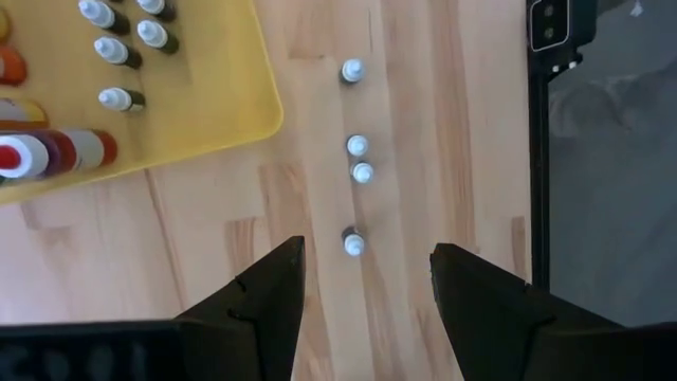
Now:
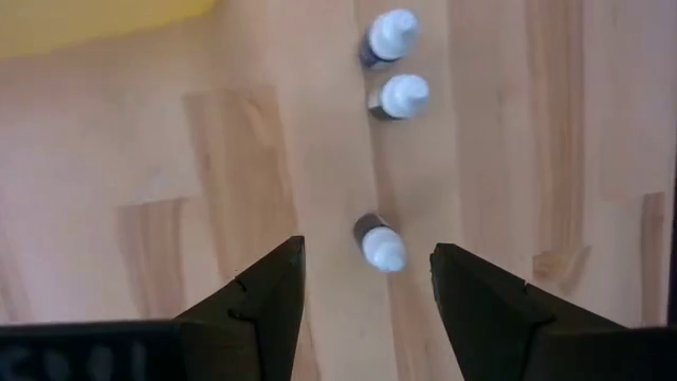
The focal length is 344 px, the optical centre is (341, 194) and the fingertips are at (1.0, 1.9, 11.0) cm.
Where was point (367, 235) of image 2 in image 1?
[346, 238]
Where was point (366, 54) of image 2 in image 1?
[348, 150]
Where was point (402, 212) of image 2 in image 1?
[368, 226]
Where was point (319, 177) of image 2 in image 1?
[324, 207]
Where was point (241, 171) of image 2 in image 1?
[284, 204]
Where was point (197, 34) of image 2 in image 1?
[265, 138]
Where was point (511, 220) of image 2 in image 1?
[430, 231]
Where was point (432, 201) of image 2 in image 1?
[384, 220]
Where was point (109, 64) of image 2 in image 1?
[223, 155]
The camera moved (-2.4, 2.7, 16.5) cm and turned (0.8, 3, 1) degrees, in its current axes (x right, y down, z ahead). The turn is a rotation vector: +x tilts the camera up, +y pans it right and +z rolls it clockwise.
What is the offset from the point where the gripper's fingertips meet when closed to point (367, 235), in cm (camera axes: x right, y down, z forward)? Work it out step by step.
Match in image 1: (346, 238)
Lens distortion: small
Without the rotation = (346, 238) rotated by (-0.8, -3, -1) degrees = (329, 243)
Shift in x = 329 - 367 = -38 px
Pixels from centre = 329 - 341 = -12 px
Depth = (focal length * move right - pixels from centre * move ahead) / shift = (344 * (-2.4) - (-12) * 16.5) / (-38) = (-825.6 - (-198)) / (-38) = -627.6 / (-38) = 16.5 cm
Right of the camera = (x - centre x) * depth / focal length = (367 - 341) * 16.5 / 344 = 1.2 cm
Down from the camera = (y - centre y) * depth / focal length = (235 - 194) * 16.5 / 344 = 2.0 cm
From the fingertips = (right, down, depth) - fingertips = (1.2, 2.0, 16.5) - (1.0, 1.9, 11.0) = (0.2, 0.1, 5.5) cm
Between the fingers? no
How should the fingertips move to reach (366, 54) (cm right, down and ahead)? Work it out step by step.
Match in image 1: (348, 150)
Lens distortion: small
Without the rotation = (348, 150) rotated by (-0.8, -3, -1) degrees = (329, 155)
Shift in y = 155 - 54 = 101 px
Pixels from centre = 155 - 194 = -39 px
Depth = (focal length * move down - pixels from centre * move ahead) / shift = (344 * 2.7 - (-39) * 16.5) / 101 = (928.8 - (-643.5)) / 101 = 1572.3 / 101 = 15.6 cm
Right of the camera = (x - centre x) * depth / focal length = (366 - 341) * 15.6 / 344 = 1.1 cm
Down from the camera = (y - centre y) * depth / focal length = (54 - 194) * 15.6 / 344 = -6.3 cm
From the fingertips = (right, down, depth) - fingertips = (1.1, -6.3, 15.6) - (1.0, 1.9, 11.0) = (0.1, -8.2, 4.6) cm
Between the fingers? no
